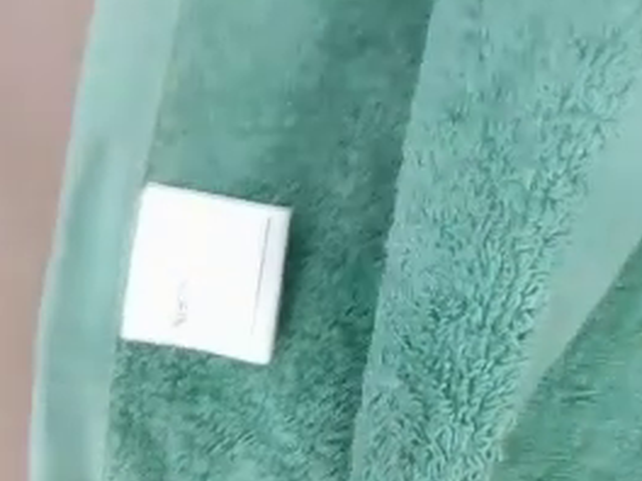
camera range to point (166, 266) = 18 centimeters
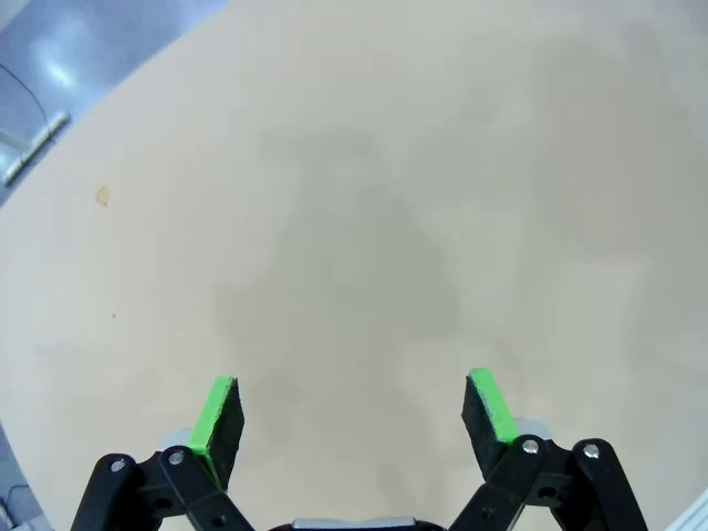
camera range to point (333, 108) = 28 centimeters
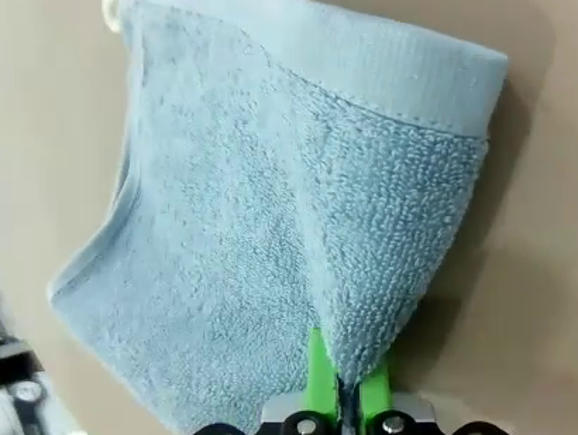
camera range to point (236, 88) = 16 centimeters
